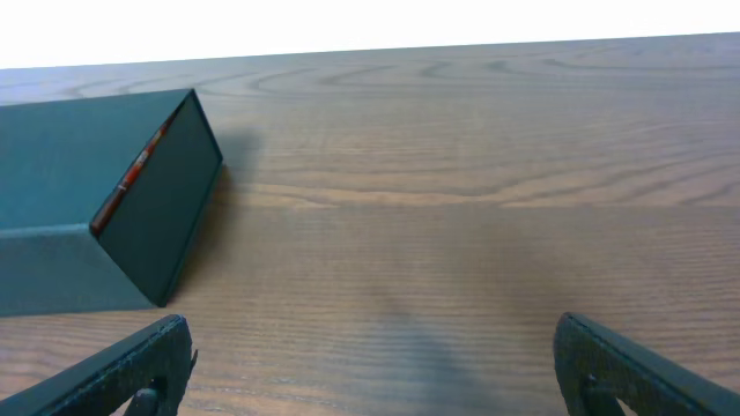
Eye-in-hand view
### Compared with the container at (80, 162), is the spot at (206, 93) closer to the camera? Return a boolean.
False

